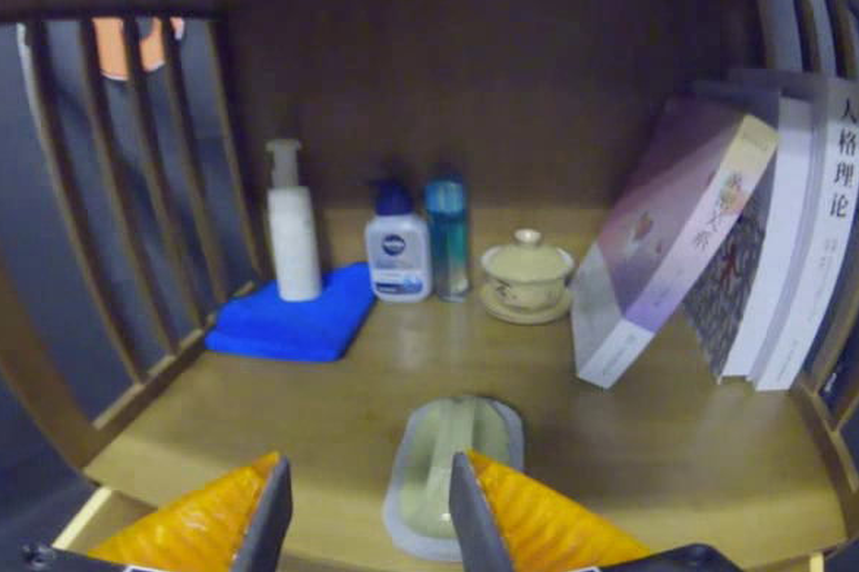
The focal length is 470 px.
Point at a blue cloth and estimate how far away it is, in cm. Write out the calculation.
Location: (268, 328)
Endpoints: (207, 341), (370, 306)
Apparent size = sqrt((370 - 207)**2 + (341 - 306)**2) = 167 px
Actual size ~ 16.0 cm
Distance from the camera = focal length * actual size / apparent size = 470 * 16.0 / 167 = 45.0 cm
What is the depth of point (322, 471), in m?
0.28
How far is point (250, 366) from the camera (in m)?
0.40
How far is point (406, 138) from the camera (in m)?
0.43
